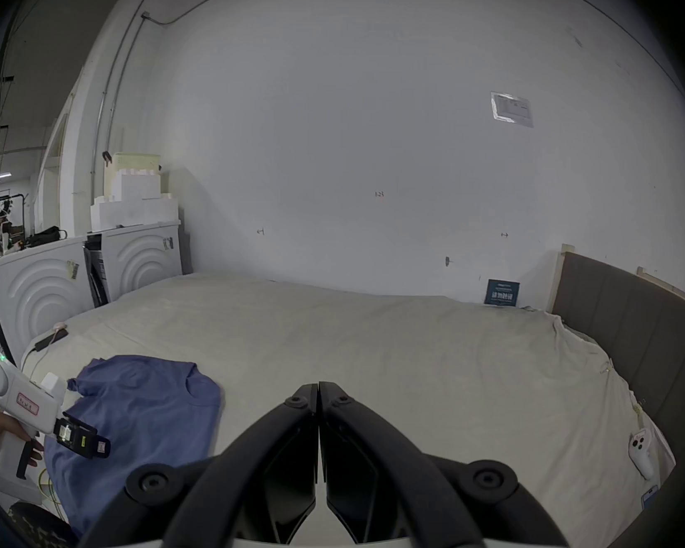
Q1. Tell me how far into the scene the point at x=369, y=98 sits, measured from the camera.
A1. roughly 94.5 cm

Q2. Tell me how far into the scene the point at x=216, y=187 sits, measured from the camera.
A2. roughly 127.4 cm

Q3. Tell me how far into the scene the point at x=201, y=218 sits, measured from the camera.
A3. roughly 135.5 cm

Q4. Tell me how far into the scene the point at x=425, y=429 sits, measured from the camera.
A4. roughly 34.8 cm

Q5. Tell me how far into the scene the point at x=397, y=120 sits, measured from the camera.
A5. roughly 94.5 cm

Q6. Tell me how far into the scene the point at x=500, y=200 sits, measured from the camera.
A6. roughly 90.6 cm

